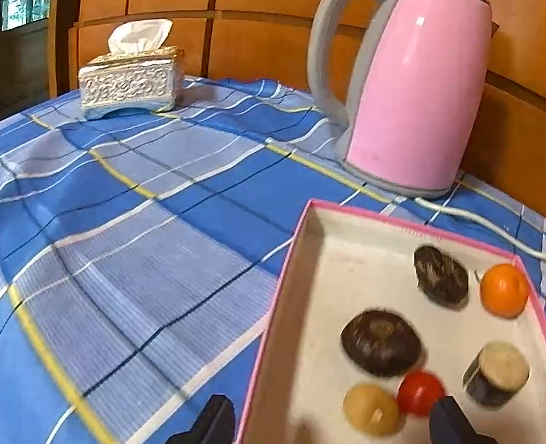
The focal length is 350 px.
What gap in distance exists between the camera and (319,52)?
1.044 ft

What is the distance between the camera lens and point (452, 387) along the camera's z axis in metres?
0.171

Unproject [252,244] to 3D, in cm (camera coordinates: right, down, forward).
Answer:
(-1.5, 1.7, 27.3)

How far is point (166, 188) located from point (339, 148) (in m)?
0.190

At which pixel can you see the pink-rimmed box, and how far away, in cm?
[275,319], 17.8 cm

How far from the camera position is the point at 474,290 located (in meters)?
0.245

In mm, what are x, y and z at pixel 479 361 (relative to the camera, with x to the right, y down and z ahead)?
(115, 74, 161)

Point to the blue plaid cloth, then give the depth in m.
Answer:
(104, 251), 0.254 m

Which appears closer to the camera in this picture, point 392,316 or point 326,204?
point 392,316

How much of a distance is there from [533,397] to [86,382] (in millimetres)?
277

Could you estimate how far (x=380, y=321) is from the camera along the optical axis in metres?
0.182

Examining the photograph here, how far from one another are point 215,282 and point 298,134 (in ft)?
0.950

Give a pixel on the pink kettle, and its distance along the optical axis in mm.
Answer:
[409,77], 299 mm

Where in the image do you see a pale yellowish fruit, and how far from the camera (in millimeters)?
(371, 409), 139 millimeters

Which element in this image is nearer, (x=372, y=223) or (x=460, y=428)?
(x=460, y=428)

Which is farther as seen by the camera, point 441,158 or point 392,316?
point 441,158

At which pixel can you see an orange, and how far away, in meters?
[504,289], 0.211 meters

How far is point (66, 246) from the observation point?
25.2 centimetres

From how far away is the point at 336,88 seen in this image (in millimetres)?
571

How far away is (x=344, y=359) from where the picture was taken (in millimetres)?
186

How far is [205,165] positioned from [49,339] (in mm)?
247

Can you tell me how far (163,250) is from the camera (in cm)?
26.1
